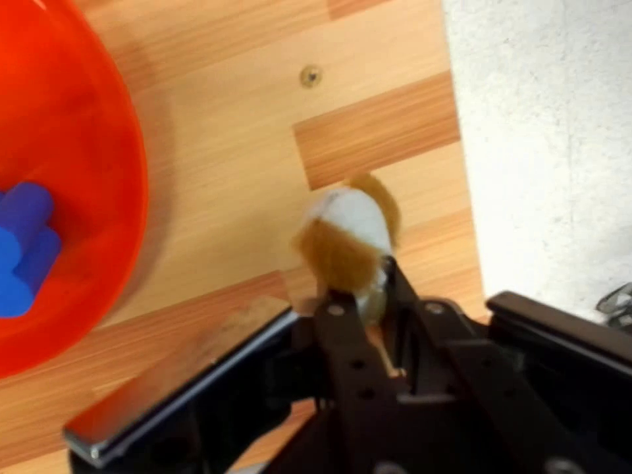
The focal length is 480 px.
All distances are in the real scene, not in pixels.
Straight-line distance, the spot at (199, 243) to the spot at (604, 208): 834 mm.
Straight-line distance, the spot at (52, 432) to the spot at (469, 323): 230 mm.
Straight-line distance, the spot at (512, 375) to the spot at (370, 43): 142 mm.
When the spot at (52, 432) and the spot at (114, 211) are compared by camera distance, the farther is the spot at (52, 432).
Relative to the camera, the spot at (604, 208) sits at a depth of 853 mm.
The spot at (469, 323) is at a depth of 130 mm.
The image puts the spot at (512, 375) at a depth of 98 mm.
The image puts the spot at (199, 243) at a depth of 217 mm.
